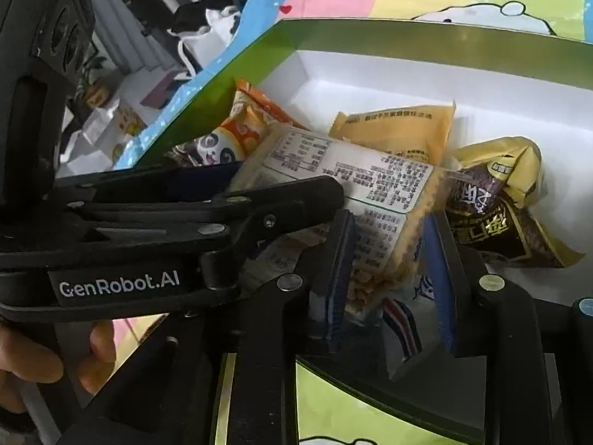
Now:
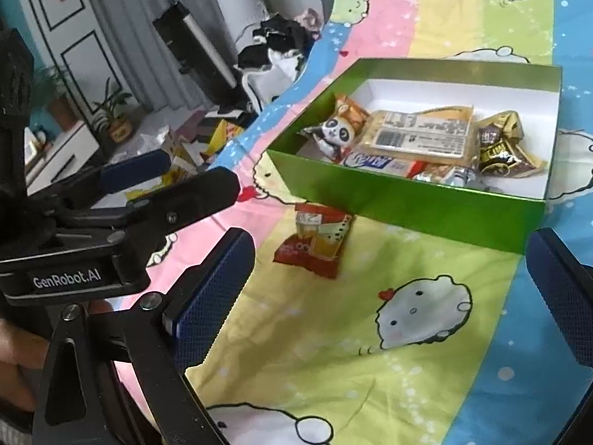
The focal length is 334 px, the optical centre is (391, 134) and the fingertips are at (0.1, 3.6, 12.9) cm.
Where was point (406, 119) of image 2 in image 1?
[308, 150]
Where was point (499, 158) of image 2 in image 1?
[492, 243]
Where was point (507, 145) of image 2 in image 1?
[511, 217]
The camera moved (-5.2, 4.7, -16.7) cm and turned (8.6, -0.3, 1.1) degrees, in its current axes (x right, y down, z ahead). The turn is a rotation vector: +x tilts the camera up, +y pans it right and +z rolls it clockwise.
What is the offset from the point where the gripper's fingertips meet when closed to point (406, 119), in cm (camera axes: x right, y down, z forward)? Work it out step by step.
Same point in image 1: (308, 150)
Lens distortion: small
Without the rotation = (308, 150) rotated by (-8.6, 0.3, -1.1) degrees = (309, 203)
Shift in x = 309 - 406 = -97 px
Pixels from centre = 309 - 391 = -82 px
Depth = (focal length · move right - pixels from centre · move ahead) / shift = (334 · (-5.2) - (-82) · (-16.7)) / (-97) = (-1736.8 - 1369.4) / (-97) = -3106.2 / (-97) = 32.0 cm
Right of the camera = (x - centre x) · depth / focal length = (406 - 391) · 32.0 / 334 = 1.4 cm
Down from the camera = (y - centre y) · depth / focal length = (119 - 134) · 32.0 / 334 = -1.4 cm
From the fingertips = (right, down, depth) - fingertips = (1.4, -1.4, 32.0) - (0.1, 3.6, 12.9) = (1.3, -5.0, 19.1) cm
Is that point where the fingertips would close? no
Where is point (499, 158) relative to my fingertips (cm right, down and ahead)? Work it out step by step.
Same point in image 1: (492, 243)
Lens distortion: small
Without the rotation = (492, 243) rotated by (-8.6, 0.3, -1.1) degrees = (503, 300)
Shift in y = 300 - 158 = 142 px
Pixels from centre = 300 - 134 = 166 px
Depth = (focal length · move down - pixels from centre · move ahead) / shift = (334 · 4.7 - 166 · (-16.7)) / 142 = (1569.8 - (-2772.2)) / 142 = 4342 / 142 = 30.6 cm
Right of the camera ≈ 10.3 cm
Down from the camera ≈ 2.3 cm
From the fingertips = (right, down, depth) - fingertips = (10.3, 2.3, 30.6) - (0.1, 3.6, 12.9) = (10.2, -1.3, 17.7) cm
Is that point where the fingertips would close? no
